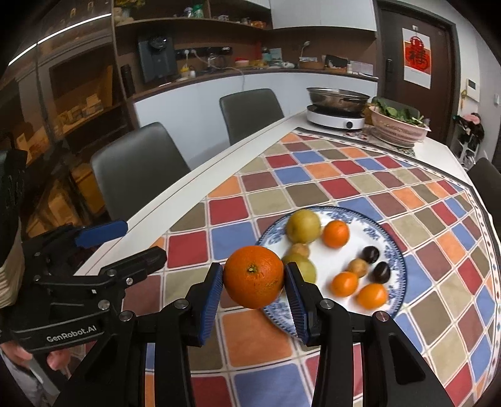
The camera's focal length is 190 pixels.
1. In a camera coordinate system whose z axis points into the scene, would the yellowish fruit at (303, 228) sit at a lower z than the orange at (253, 274)?
[A] no [B] yes
[A]
2. Which vertical line of a 3x3 composition grid lies farther from the fruit plate at (329, 262): right or left?
[A] right [B] left
[B]
3. Towing the orange at (253, 274) and the yellowish fruit at (303, 228) away from the lens together, is the yellowish fruit at (303, 228) the trailing one?
[A] yes [B] no
[B]
